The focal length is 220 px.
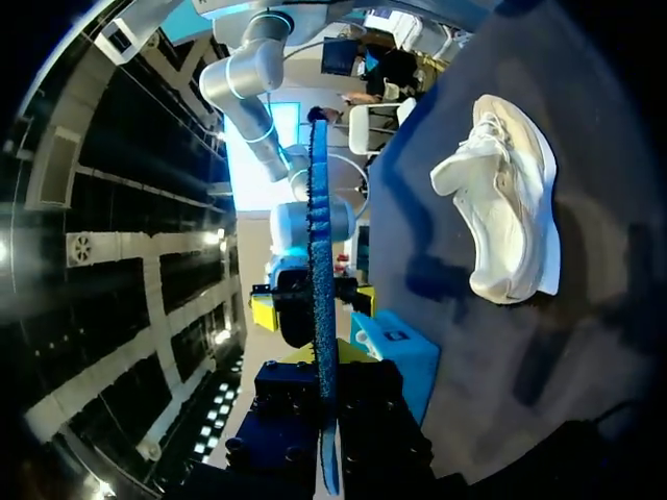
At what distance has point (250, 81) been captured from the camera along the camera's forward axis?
325mm

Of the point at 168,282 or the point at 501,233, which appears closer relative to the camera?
the point at 501,233

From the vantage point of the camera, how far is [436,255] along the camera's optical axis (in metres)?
0.47

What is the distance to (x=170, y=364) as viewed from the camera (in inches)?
136.27

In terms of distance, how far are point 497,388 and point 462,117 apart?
0.49 m

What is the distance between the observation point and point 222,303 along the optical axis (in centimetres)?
584.6

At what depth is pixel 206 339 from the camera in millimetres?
4971

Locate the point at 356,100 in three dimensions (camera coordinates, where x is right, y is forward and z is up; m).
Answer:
(0.232, 1.636, 1.405)

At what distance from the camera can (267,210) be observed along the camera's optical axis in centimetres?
233.4

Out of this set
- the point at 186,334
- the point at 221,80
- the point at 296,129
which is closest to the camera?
the point at 221,80

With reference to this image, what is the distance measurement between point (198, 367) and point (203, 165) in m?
5.32

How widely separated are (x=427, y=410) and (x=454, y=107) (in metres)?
0.70

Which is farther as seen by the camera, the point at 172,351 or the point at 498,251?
the point at 172,351

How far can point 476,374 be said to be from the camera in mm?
281

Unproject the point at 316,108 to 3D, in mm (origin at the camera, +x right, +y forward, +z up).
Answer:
(-138, 1695, 1339)

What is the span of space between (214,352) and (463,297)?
6603 mm

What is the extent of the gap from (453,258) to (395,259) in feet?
1.06

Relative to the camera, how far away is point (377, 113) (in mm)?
1606

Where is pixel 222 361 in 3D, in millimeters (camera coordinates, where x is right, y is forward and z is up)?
(-3114, 5220, -3057)

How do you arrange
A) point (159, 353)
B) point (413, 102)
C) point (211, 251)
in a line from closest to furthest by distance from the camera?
point (413, 102) → point (159, 353) → point (211, 251)

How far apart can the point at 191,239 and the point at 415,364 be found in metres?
5.63

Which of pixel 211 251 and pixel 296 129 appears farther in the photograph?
pixel 211 251

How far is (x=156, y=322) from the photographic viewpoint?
3.33 metres
